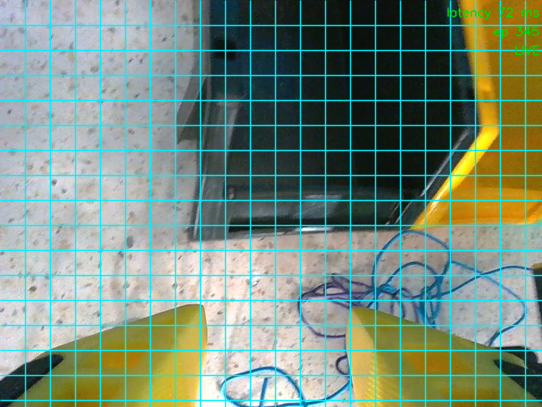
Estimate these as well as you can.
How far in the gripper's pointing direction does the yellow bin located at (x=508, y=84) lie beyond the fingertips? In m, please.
about 0.19 m
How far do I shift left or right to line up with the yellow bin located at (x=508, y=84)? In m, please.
right: 0.17 m
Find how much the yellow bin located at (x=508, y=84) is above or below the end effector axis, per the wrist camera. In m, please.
up: 0.04 m
